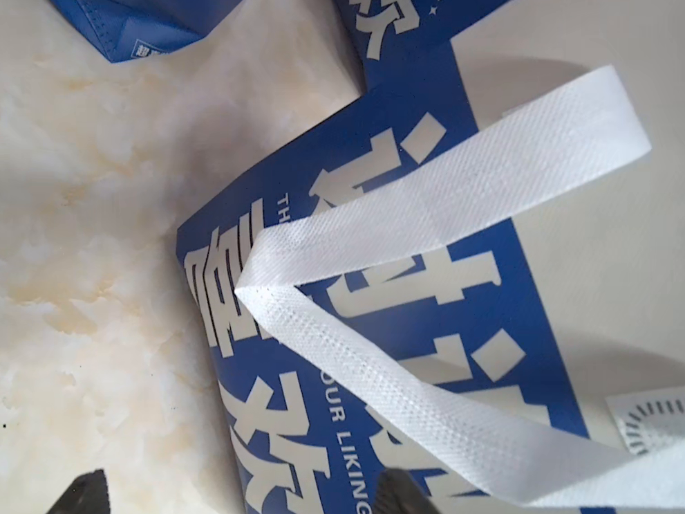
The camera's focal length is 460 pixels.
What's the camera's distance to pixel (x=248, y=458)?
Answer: 9.9 in or so.
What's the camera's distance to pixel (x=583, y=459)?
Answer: 5.6 in or so.
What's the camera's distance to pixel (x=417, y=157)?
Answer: 6.1 in or so.
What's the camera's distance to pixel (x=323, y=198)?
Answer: 7.0 in or so.
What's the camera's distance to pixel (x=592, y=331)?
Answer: 5.5 in or so.
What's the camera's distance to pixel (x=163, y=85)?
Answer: 12.3 in or so.
